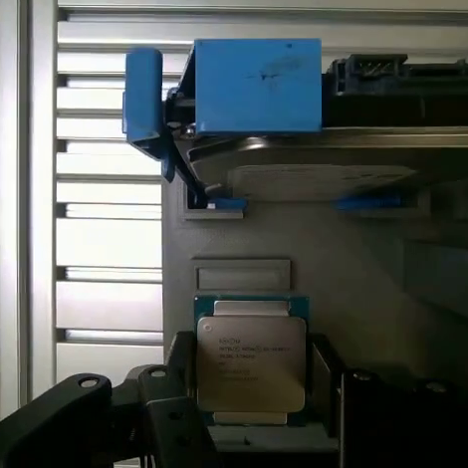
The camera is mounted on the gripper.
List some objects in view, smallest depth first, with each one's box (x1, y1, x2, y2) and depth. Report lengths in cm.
blue plastic bracket: [122, 48, 207, 207], 7.6 cm
blue plastic bracket: [193, 39, 323, 135], 7.9 cm

